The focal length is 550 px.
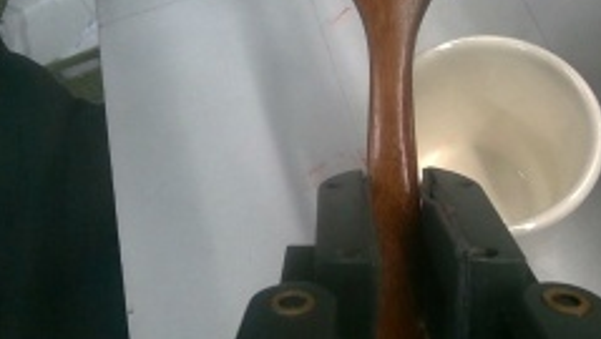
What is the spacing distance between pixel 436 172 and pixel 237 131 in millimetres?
153

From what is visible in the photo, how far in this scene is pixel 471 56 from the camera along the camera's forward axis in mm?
163

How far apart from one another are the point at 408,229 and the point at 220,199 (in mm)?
149

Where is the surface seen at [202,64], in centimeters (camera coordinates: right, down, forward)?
(-4.6, -5.0, 26.5)

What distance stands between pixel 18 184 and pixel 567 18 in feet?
1.018

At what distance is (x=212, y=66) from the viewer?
26.3cm

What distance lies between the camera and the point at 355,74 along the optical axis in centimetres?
24.7

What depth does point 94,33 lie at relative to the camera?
104.0 centimetres

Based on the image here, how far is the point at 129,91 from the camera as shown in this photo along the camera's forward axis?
266 mm

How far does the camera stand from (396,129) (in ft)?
0.344

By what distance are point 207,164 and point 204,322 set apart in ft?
0.223

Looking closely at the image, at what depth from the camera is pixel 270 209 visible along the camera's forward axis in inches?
8.97

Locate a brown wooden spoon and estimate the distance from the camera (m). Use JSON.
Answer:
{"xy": [393, 23], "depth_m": 0.114}

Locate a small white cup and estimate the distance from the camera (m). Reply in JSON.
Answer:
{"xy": [514, 126], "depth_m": 0.186}

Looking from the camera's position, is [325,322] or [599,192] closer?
[325,322]

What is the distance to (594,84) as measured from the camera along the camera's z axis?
221 mm

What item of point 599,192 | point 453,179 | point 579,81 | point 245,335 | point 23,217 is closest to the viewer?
point 245,335

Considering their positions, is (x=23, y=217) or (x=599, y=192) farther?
(x=23, y=217)

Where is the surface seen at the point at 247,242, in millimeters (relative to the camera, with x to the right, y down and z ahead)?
(-21, 30, 224)
